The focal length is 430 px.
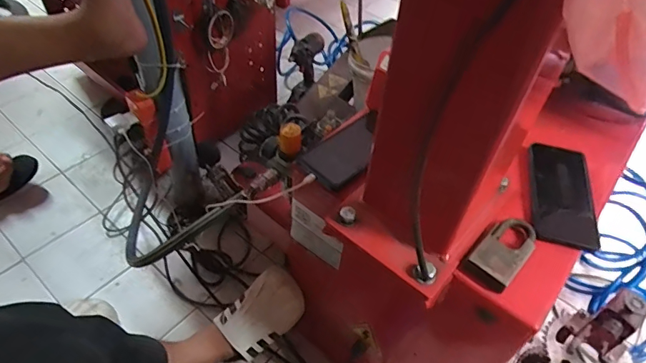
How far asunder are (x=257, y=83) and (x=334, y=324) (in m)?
0.722

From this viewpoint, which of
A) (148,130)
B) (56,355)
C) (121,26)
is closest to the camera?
(56,355)

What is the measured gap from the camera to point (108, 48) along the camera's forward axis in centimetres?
72.9

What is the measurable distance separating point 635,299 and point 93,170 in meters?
1.267

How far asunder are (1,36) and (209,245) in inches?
27.07

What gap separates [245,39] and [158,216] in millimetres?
518

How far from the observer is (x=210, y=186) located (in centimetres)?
114.0

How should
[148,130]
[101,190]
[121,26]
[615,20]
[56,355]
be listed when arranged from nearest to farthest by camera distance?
[615,20] < [56,355] < [121,26] < [148,130] < [101,190]

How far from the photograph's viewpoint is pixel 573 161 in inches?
23.61

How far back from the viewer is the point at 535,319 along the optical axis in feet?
1.510

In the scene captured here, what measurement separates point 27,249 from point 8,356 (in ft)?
2.405

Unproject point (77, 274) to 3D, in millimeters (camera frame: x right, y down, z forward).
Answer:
(-547, 208, 966)

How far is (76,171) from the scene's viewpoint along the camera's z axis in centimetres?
117.1

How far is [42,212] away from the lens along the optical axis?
1.124 m

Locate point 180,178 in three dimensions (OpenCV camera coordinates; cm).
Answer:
(-35.3, -0.8, 107.3)

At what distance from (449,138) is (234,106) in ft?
3.240

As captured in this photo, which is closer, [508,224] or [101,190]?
[508,224]

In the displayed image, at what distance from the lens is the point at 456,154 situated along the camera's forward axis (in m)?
0.348

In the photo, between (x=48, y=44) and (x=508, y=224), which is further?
(x=48, y=44)

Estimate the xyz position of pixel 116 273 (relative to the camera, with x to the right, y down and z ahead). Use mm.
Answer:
(-478, 212, 1002)

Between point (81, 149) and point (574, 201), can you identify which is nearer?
point (574, 201)

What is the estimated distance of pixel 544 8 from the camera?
11.08 inches

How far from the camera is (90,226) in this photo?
1.084 metres
